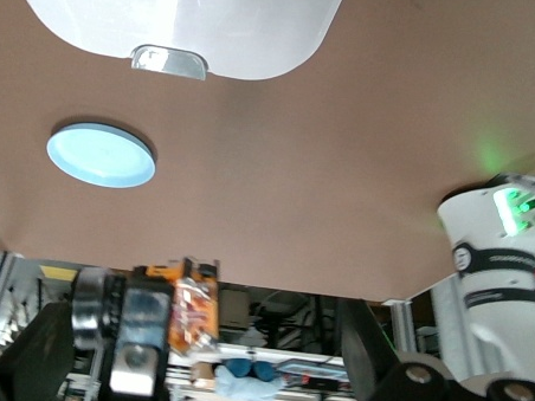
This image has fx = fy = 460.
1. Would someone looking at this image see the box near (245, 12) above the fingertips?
Yes.
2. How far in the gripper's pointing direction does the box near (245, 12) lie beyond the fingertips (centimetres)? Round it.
Approx. 20 cm.
